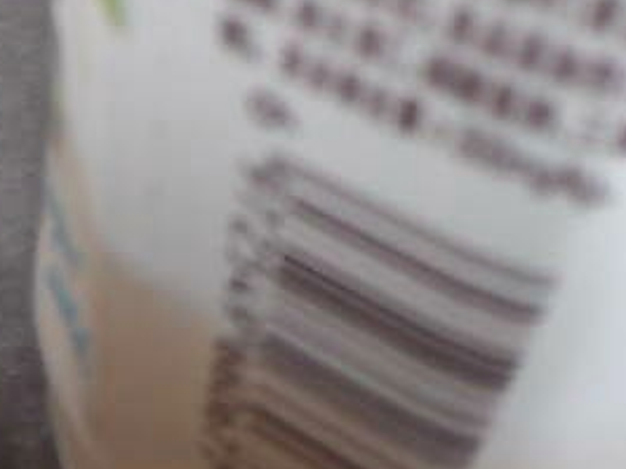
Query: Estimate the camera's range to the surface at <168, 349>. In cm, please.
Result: 7 centimeters.
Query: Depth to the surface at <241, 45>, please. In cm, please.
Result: 5 centimeters.
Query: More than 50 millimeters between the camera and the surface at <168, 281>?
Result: Yes.
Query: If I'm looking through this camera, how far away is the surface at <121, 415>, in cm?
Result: 8 centimeters.
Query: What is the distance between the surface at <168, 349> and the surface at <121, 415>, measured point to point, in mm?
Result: 11 millimeters.
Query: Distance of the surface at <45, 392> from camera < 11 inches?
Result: Yes.
